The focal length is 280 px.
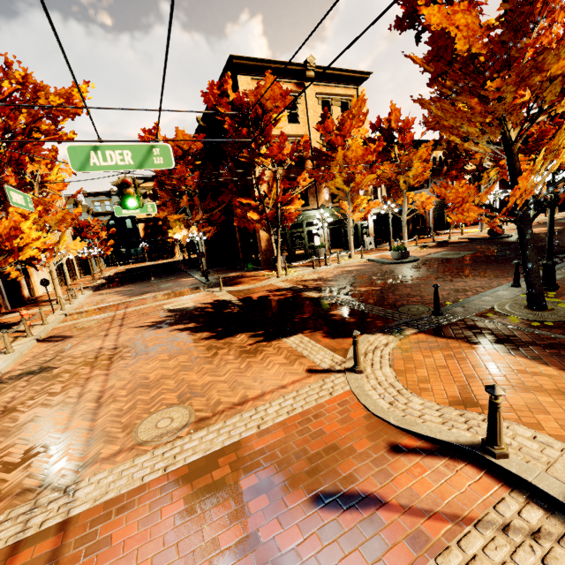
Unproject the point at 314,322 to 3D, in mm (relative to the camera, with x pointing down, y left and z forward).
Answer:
(1279, -1026, 8992)

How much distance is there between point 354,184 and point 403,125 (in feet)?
22.5

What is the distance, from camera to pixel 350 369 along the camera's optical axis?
5.79m

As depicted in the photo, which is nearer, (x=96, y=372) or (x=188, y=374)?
(x=188, y=374)

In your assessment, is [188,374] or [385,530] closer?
[385,530]

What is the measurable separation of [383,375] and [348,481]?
96.1 inches

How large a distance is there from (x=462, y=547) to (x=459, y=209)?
21.3 ft

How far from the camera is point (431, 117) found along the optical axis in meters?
8.88

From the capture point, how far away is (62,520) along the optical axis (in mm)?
3463

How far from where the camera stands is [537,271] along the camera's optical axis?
23.3 feet

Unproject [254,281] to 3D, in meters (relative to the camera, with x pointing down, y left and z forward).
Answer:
(-0.08, 1.72, 17.47)

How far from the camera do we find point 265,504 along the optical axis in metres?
3.30

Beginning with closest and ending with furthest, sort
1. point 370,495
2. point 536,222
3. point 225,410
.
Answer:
point 370,495 → point 225,410 → point 536,222

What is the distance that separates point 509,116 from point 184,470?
30.5 feet

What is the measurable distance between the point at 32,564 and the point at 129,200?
788cm

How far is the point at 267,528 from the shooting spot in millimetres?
3033

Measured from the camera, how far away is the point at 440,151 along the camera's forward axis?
98.0 ft

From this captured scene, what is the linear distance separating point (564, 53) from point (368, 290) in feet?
26.9

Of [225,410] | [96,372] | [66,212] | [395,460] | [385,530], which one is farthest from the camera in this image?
[66,212]

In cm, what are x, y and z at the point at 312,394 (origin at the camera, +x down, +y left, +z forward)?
(209, -57, 528)

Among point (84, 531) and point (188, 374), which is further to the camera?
point (188, 374)

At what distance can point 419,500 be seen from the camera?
3098 millimetres

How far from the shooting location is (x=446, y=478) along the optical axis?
330 cm
